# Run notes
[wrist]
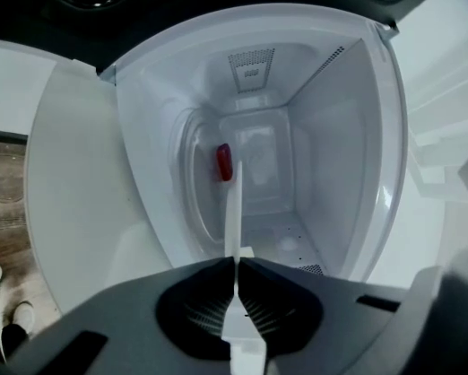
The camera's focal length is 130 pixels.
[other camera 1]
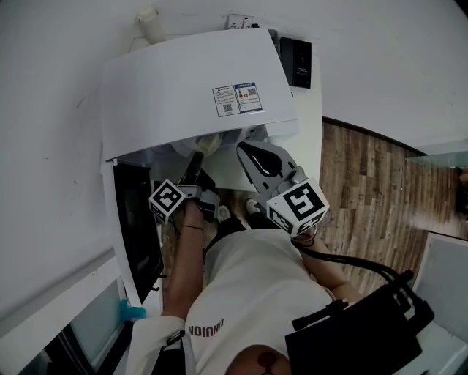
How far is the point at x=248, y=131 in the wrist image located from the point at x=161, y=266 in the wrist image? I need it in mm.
306
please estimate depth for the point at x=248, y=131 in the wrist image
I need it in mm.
306
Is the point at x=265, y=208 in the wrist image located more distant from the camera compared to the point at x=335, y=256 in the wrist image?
Yep
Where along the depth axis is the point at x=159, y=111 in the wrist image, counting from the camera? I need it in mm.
103
